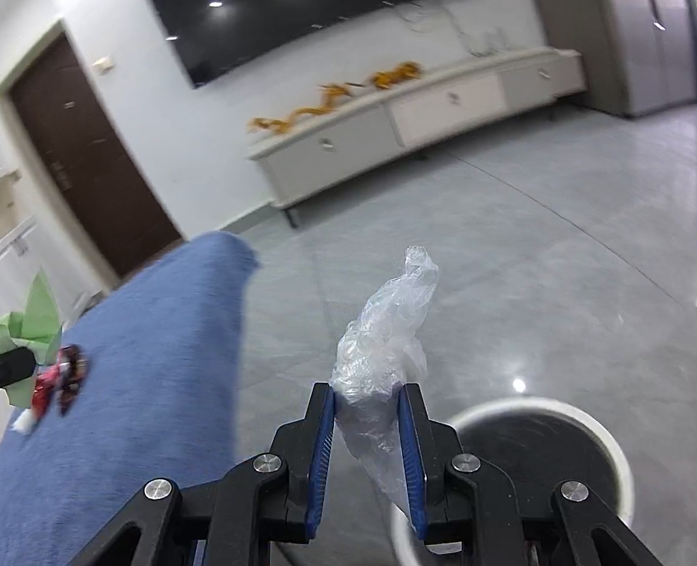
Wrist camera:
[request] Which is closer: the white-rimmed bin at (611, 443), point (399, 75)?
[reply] The white-rimmed bin at (611, 443).
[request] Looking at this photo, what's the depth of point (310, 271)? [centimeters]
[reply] Around 130cm.
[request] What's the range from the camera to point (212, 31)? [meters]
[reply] Around 1.30m.
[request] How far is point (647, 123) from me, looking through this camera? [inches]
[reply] Around 49in.
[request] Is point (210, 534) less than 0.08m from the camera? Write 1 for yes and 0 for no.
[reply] 1
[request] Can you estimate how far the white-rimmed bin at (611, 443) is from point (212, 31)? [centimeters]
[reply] Around 192cm.
